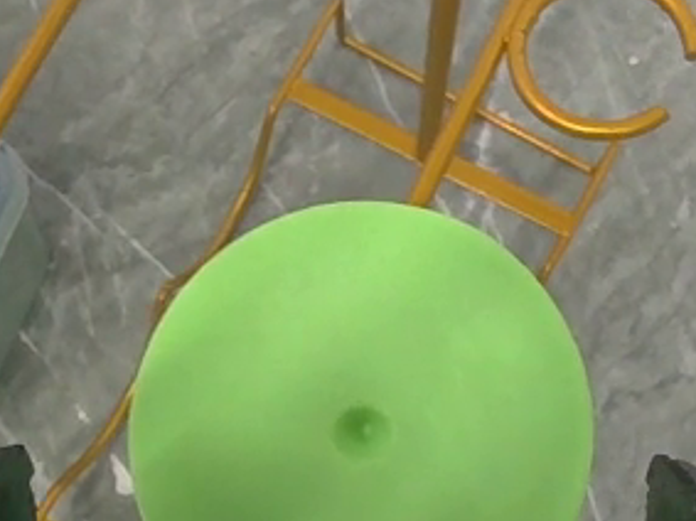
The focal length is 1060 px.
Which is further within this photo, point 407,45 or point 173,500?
point 407,45

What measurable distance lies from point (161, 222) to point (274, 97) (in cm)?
8.7

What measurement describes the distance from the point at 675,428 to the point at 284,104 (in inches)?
10.06

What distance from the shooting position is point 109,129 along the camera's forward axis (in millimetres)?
548

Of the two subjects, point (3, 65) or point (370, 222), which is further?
point (3, 65)

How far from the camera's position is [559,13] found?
57.1cm

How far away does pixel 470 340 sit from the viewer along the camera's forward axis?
17.0 cm

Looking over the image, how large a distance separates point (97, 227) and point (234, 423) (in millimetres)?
379

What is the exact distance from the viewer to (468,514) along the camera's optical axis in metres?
0.16

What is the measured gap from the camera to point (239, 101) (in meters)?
0.55

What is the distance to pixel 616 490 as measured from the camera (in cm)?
50.5

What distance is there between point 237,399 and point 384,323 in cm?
2.7

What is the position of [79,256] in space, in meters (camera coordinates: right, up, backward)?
(-0.132, 0.001, -0.530)

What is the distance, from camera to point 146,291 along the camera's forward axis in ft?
1.73

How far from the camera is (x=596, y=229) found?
1.771 ft

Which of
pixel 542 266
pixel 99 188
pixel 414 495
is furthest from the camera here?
pixel 99 188

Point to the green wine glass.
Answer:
(360, 433)

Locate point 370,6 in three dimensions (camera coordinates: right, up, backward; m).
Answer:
(0.012, 0.132, -0.569)
